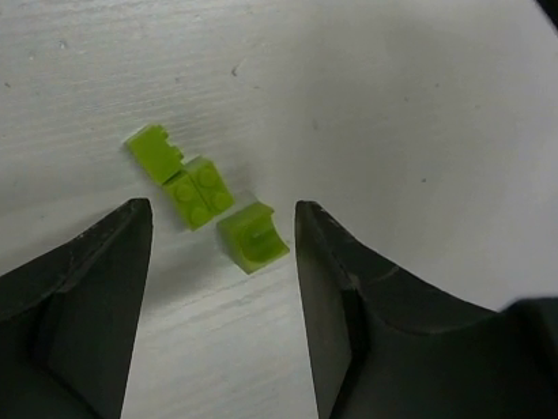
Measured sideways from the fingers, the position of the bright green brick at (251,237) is 0.6 centimeters right.
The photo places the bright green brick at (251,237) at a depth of 16.7 centimeters.
